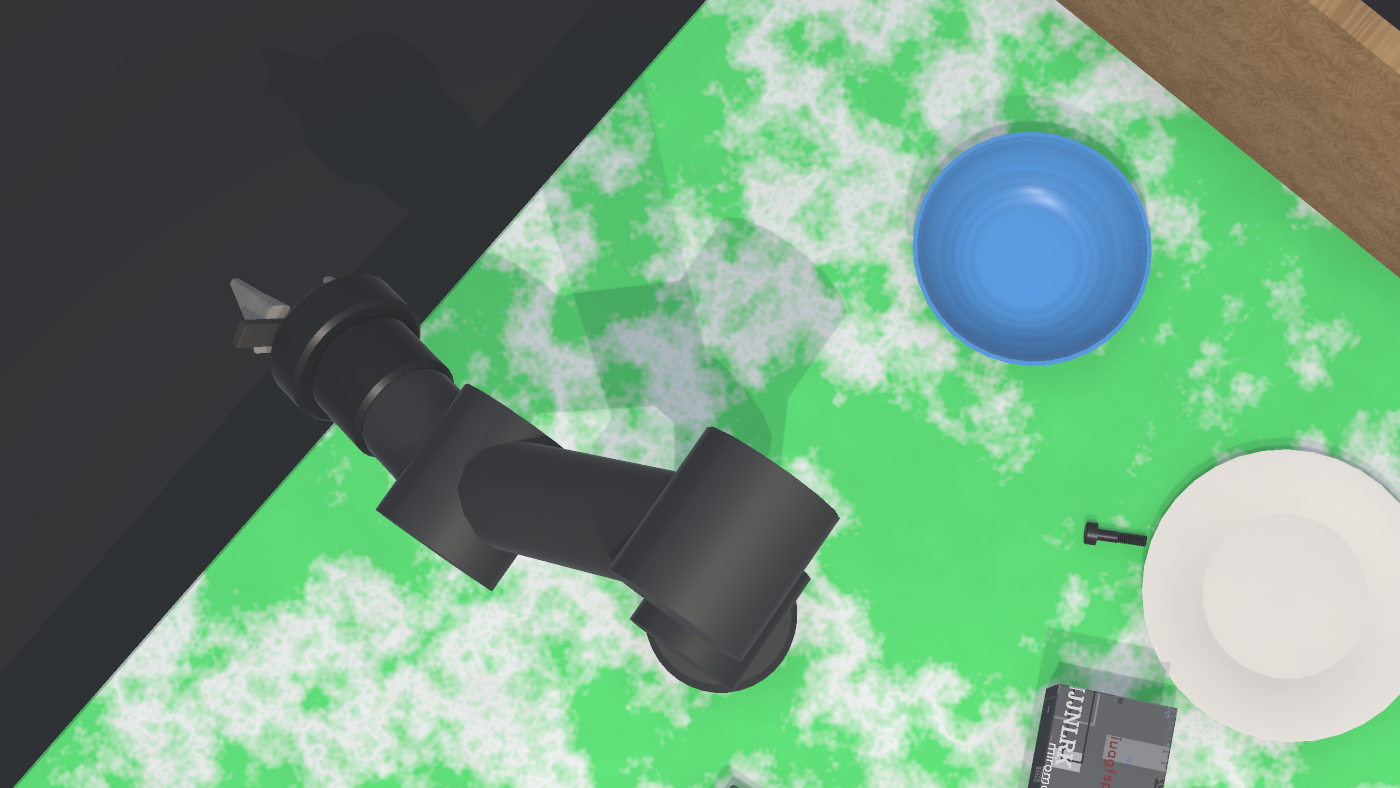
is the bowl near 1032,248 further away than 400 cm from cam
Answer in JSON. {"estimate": false}
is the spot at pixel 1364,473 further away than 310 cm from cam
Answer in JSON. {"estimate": false}
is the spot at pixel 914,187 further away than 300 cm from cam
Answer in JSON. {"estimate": false}
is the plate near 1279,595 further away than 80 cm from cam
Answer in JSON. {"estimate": true}
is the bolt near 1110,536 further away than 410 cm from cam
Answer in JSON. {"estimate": false}
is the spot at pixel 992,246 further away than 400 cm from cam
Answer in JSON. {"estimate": false}
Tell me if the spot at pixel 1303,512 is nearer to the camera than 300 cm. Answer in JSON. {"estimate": true}
